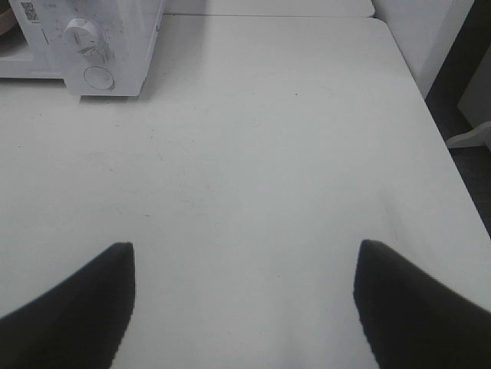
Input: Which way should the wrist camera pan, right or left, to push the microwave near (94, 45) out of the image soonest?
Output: Right.
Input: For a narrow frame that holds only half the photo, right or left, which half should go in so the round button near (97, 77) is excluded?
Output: Right.
